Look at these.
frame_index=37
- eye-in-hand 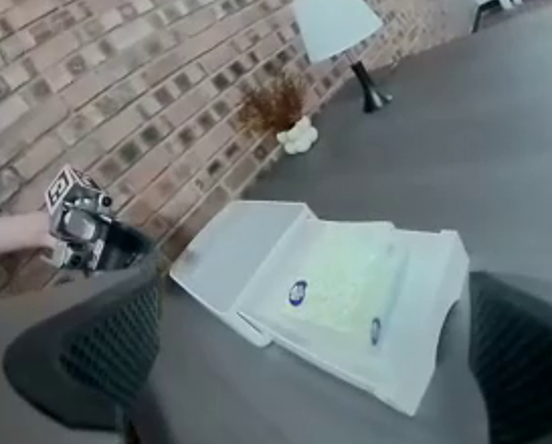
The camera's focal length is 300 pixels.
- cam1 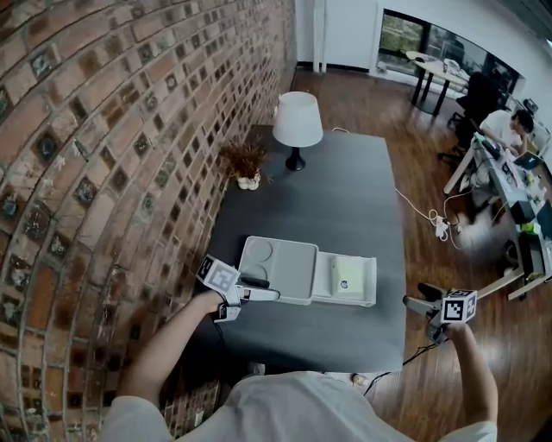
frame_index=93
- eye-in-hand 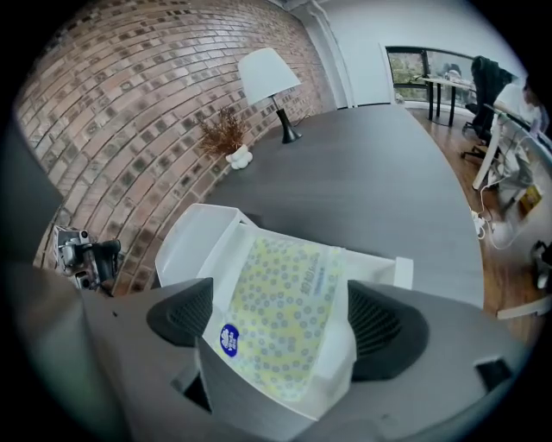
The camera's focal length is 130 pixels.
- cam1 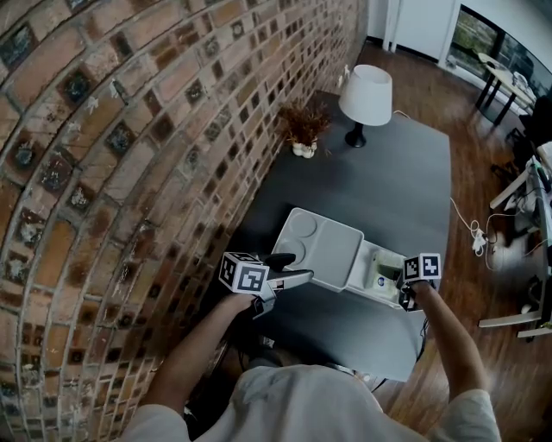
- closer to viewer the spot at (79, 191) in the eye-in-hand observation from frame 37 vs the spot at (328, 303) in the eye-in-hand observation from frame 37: the spot at (328, 303) in the eye-in-hand observation from frame 37
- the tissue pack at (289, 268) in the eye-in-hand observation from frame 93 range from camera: 10 cm
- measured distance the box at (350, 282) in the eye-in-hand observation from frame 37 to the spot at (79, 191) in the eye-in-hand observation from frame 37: 42 cm
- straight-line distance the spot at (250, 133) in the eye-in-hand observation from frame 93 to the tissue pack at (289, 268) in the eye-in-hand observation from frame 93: 84 cm
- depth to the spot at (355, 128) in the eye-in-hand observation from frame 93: 36 cm
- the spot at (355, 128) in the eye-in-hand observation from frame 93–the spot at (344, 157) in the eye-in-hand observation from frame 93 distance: 20 cm
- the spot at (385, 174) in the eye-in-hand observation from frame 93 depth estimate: 21 cm
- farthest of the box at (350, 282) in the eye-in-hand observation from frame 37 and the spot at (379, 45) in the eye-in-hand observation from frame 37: the spot at (379, 45) in the eye-in-hand observation from frame 37
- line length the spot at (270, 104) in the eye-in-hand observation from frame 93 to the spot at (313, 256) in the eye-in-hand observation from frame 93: 112 cm
